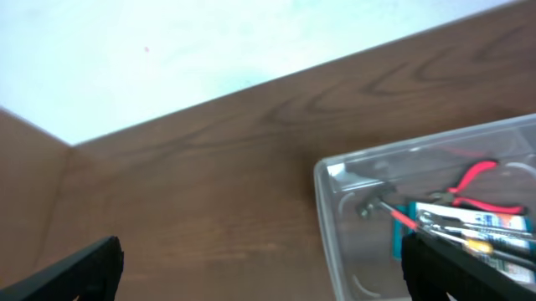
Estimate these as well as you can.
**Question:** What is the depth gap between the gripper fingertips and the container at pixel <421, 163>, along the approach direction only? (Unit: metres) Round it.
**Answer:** 0.30 metres

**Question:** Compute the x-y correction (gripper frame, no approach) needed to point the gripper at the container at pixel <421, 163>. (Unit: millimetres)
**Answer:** Right by 236 millimetres, down by 130 millimetres

